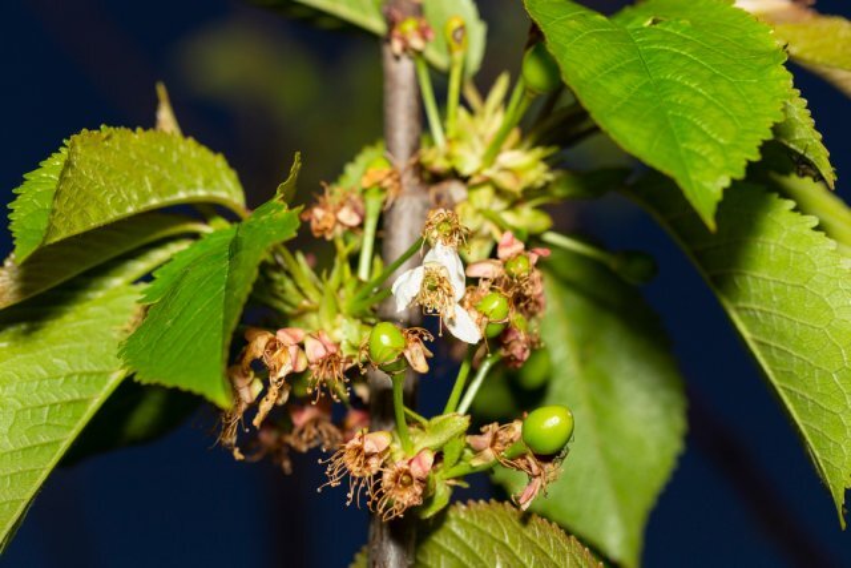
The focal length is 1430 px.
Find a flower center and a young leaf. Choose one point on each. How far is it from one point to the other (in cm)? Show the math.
Flower center: at (436, 291), depth ≈ 23.4 cm
Young leaf: at (116, 184), depth ≈ 22.7 cm
Gap across the image ≈ 5.4 cm
Depth gap = 23.4 - 22.7 = 0.7 cm
Straight-line distance = √(gap across the image² + depth gap²) = √(5.4² + 0.7²) = 5.4 cm
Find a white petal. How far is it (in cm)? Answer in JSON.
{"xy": [451, 266], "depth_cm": 23.6}
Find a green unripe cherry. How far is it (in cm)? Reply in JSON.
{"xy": [548, 428], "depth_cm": 22.5}
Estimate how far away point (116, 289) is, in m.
0.255
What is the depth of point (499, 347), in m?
0.248
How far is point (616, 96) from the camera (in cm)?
20.7
